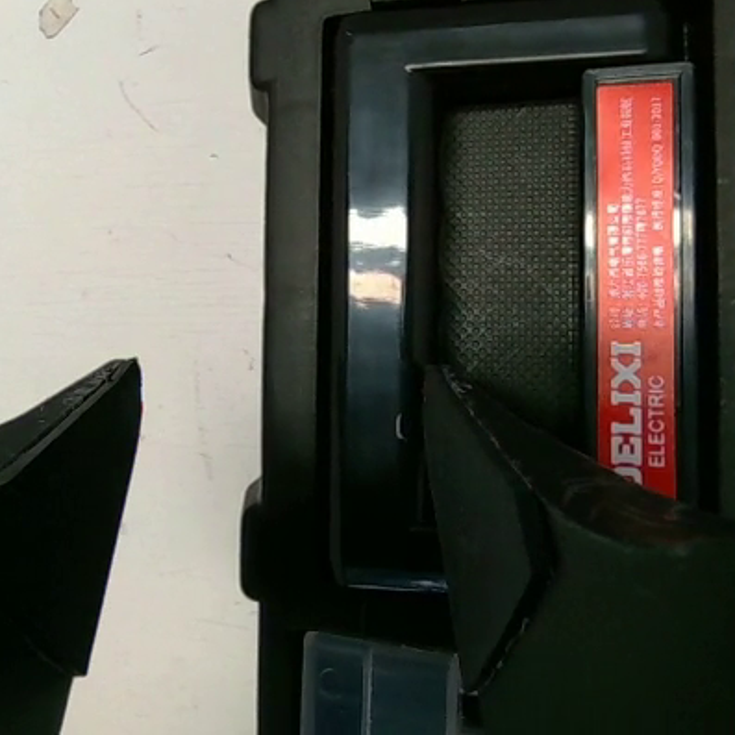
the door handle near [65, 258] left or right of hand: no door handle in view
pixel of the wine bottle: can't see any wine bottle
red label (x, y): [637, 291]
